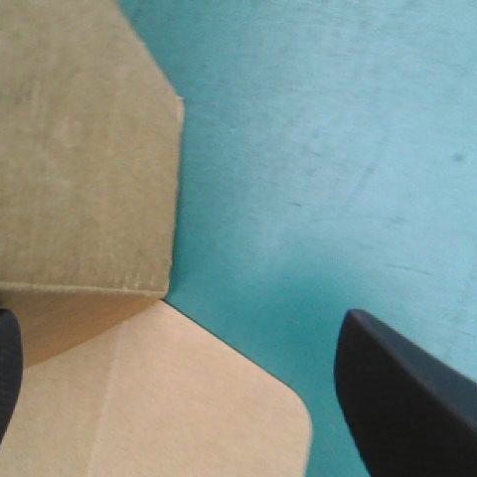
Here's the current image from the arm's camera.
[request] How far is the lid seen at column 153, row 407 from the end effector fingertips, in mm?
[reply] 140
